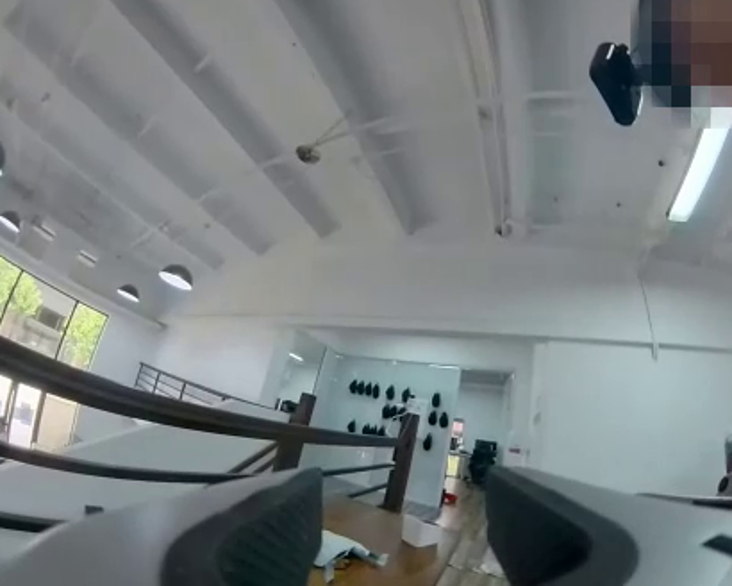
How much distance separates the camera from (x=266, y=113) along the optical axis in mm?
2693

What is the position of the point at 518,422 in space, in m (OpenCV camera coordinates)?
(2.140, 1.795, 3.117)

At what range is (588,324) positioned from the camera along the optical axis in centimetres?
196.2

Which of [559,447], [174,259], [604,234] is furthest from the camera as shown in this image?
[174,259]

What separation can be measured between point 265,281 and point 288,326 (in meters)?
1.089

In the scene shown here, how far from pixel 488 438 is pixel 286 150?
694.5cm

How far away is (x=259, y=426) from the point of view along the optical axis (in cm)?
90.8

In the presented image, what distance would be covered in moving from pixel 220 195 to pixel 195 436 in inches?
135.74

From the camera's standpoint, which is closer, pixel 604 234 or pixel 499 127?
pixel 499 127

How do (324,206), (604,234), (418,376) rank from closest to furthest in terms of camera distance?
(604,234) < (324,206) < (418,376)

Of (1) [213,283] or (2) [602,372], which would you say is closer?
(2) [602,372]

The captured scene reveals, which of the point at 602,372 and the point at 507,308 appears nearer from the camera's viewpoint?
the point at 602,372

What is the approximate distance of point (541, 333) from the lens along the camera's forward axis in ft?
6.991

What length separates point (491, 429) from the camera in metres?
5.561

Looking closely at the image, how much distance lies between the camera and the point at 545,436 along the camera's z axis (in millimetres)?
1712

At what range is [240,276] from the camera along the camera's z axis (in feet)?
16.535

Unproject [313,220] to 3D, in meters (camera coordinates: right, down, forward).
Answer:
(-0.770, -1.059, 3.961)

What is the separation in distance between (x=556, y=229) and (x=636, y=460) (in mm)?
2478

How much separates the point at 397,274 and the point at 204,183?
319.2 centimetres

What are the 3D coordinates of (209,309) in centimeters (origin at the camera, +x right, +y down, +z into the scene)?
(-305.8, 25.7, 501.1)

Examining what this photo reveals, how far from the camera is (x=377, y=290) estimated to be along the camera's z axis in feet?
10.807

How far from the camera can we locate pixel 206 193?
3.747 metres

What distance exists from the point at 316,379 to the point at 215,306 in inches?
95.13
